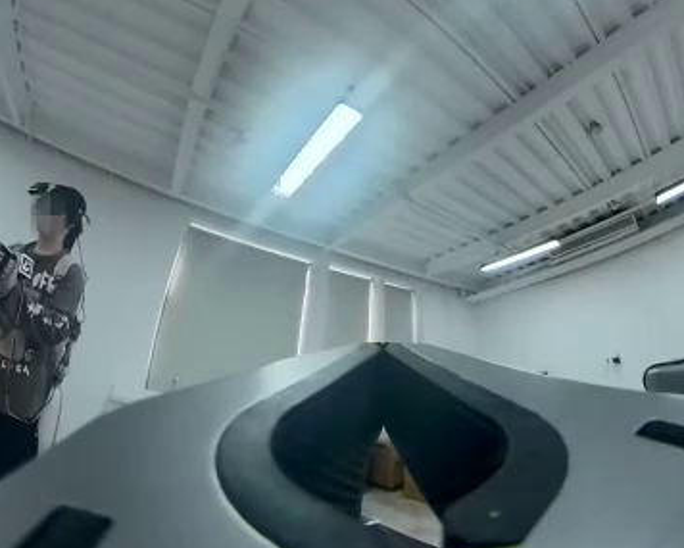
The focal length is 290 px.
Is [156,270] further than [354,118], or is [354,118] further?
[156,270]

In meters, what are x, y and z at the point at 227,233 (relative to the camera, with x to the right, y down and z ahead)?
(-1.349, -0.432, 3.361)

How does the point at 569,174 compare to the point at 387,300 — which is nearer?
the point at 569,174

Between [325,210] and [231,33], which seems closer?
[231,33]

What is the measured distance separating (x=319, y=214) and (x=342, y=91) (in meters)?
1.78

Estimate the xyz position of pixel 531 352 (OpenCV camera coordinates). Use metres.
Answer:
(2.952, 1.419, 4.155)

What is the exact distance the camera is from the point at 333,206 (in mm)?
3210

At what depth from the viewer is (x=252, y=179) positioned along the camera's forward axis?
9.281 feet

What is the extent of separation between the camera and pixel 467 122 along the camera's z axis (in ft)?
6.10

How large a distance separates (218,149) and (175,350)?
2.01 metres

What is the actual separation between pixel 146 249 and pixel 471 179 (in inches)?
133.04

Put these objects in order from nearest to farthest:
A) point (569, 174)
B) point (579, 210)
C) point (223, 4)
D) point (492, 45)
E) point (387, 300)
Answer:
point (223, 4), point (492, 45), point (569, 174), point (579, 210), point (387, 300)

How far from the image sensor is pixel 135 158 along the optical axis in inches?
103.77

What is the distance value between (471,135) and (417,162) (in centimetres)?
56.7

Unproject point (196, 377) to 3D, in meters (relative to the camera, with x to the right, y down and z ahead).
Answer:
(-1.463, 1.087, 2.913)

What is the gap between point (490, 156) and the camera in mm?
2171

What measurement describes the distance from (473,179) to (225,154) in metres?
2.40

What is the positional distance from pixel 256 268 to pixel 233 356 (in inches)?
40.26

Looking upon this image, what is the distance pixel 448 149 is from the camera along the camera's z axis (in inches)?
84.77

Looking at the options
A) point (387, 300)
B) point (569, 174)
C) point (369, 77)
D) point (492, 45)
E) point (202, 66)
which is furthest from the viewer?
point (387, 300)

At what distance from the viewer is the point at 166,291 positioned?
2.88 meters

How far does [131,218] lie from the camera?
9.075 ft

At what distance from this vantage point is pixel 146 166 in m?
2.69
